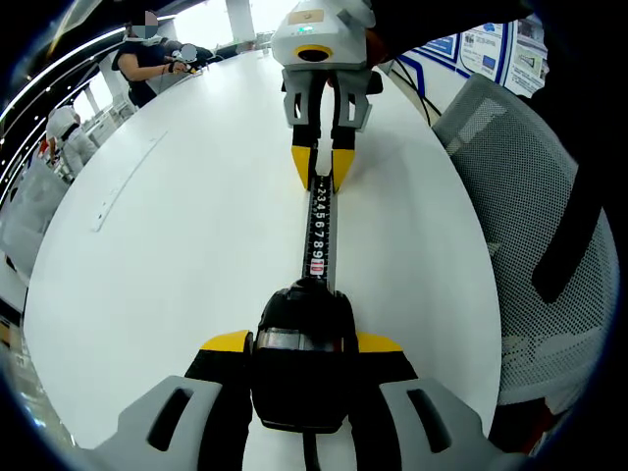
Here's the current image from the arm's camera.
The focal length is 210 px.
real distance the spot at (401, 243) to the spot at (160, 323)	0.255 meters
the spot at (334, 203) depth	0.212 meters
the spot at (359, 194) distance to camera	0.222 meters
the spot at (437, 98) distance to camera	1.832 meters
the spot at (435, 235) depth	0.190 meters
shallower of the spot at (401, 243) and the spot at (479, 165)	the spot at (401, 243)
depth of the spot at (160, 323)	0.158 meters
